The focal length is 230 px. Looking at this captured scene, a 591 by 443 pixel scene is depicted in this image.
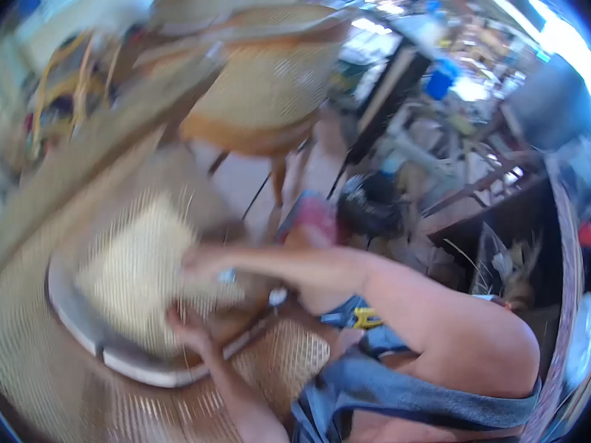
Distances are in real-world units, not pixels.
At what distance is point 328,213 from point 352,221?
0.430 feet

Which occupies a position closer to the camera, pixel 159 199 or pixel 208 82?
pixel 208 82

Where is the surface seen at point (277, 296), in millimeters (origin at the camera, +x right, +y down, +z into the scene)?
(-50, 210, 611)

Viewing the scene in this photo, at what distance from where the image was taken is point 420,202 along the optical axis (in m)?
1.073

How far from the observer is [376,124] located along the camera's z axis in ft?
3.075

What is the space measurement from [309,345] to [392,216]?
711mm

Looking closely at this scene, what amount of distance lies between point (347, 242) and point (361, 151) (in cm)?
47.2

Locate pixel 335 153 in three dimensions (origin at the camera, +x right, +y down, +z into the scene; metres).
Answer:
(0.270, -0.454, 1.454)

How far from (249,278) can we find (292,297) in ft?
0.457

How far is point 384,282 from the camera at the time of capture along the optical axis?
0.897 ft

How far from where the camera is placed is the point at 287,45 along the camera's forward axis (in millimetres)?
386

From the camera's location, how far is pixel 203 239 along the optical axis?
0.488 metres

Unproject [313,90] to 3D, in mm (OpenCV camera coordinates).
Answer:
(53, -378, 576)

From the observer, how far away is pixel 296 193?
1.116 m

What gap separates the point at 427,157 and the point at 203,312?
118.0 centimetres

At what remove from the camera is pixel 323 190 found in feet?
3.939

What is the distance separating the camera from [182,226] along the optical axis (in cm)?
45.0

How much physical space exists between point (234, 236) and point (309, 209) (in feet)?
1.970

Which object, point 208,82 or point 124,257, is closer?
point 208,82

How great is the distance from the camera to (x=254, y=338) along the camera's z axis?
1.761 feet
